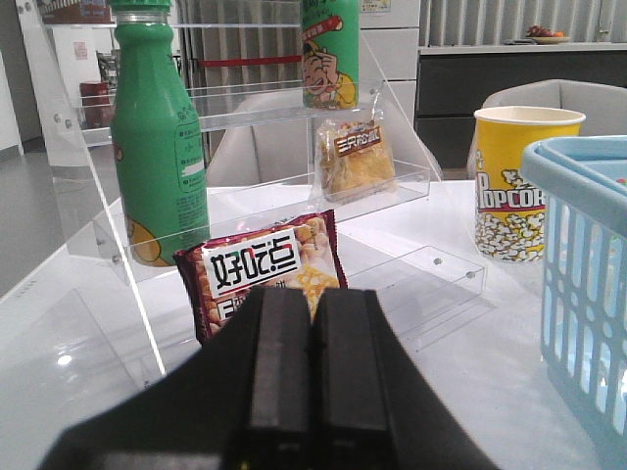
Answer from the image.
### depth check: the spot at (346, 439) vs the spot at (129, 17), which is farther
The farther one is the spot at (129, 17).

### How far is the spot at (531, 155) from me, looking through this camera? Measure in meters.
It's roughly 0.348 m from the lens.

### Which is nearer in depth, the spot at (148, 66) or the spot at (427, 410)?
The spot at (427, 410) is nearer the lens.

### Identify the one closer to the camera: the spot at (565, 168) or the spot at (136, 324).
That's the spot at (565, 168).

